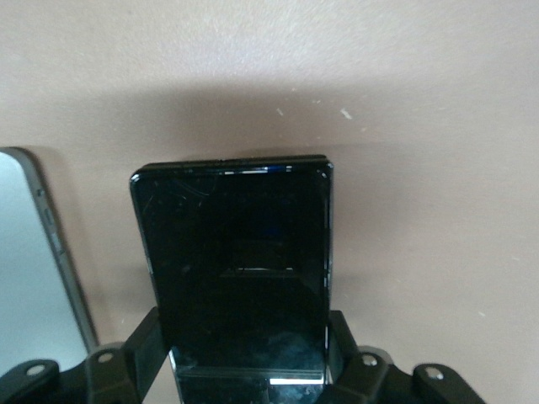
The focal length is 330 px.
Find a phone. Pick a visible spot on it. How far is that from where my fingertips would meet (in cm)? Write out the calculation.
Where the fingertips would meet: pixel (250, 321), depth: about 16.4 cm
Phone: pixel (237, 231), depth: about 11.9 cm
Ahead = object depth - fingertip depth = 11.9 - 16.4 = -4.5 cm
Right of the fingertips: about -0.2 cm
Down from the fingertips: about -5.0 cm
Distance = sqrt(ahead^2 + right^2 + down^2) = sqrt((-4.5)^2 + (-0.2)^2 + (-5.0)^2) = 6.7 cm
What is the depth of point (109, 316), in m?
0.184
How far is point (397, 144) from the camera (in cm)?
14.7
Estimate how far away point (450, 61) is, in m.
0.134
